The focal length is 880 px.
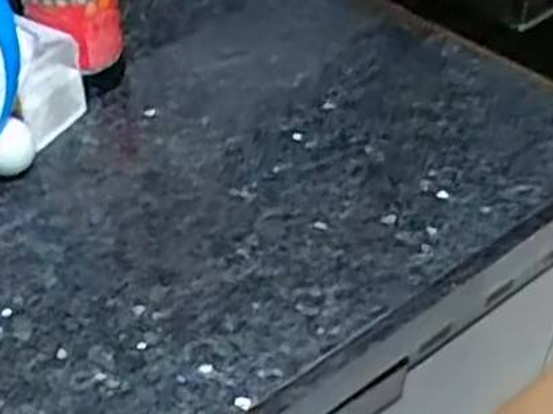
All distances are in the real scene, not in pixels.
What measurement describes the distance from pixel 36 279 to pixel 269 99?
12.85 inches

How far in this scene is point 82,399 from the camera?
0.652m

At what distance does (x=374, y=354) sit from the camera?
27.79 inches

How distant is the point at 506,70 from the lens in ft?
3.144

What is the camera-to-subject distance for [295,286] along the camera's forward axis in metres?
0.741

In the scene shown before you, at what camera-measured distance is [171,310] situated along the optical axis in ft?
2.359

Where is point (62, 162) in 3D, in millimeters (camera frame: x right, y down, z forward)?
(-212, -44, 864)

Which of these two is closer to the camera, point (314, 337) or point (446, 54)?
point (314, 337)

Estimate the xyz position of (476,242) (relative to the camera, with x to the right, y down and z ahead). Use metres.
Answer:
(0.171, 0.032, 0.778)

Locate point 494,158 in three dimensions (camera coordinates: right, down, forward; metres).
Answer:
(0.201, -0.043, 0.849)

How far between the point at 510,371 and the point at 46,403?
1.903 ft

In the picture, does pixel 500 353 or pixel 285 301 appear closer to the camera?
pixel 285 301

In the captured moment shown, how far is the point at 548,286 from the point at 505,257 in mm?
237

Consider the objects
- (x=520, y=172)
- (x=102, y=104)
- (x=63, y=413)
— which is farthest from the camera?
(x=102, y=104)

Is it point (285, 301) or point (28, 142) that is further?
point (28, 142)

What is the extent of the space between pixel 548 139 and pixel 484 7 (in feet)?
0.960

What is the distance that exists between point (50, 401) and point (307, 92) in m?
0.443

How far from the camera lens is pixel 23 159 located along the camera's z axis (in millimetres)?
841

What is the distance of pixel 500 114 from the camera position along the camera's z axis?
35.86 inches

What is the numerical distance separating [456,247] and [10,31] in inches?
16.91

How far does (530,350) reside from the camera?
1.016 meters

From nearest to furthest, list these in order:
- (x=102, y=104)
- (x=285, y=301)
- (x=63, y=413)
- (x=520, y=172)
(x=63, y=413) → (x=285, y=301) → (x=520, y=172) → (x=102, y=104)

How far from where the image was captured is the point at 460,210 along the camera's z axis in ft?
2.650
